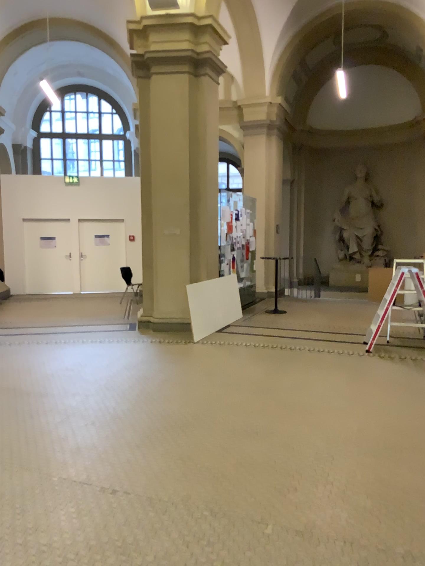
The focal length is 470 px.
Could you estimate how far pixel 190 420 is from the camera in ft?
12.5

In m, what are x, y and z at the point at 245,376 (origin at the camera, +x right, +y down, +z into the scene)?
(0.34, 1.00, 4.96)

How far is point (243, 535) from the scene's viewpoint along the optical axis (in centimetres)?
237

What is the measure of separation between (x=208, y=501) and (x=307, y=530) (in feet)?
1.87

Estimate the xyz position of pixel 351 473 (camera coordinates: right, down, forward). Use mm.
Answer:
(877, 1215, 2961)

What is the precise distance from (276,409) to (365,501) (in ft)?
4.74

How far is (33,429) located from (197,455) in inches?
53.8

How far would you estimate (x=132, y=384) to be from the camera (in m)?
4.66

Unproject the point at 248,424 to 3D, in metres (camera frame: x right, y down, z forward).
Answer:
(0.27, 1.14, 3.72)

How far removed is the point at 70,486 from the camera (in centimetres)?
281

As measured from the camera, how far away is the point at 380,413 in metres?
3.94

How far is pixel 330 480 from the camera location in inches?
114

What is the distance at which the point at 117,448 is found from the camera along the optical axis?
330 cm

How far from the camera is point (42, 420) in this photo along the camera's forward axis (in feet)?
12.5

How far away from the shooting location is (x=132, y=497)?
2.69 m
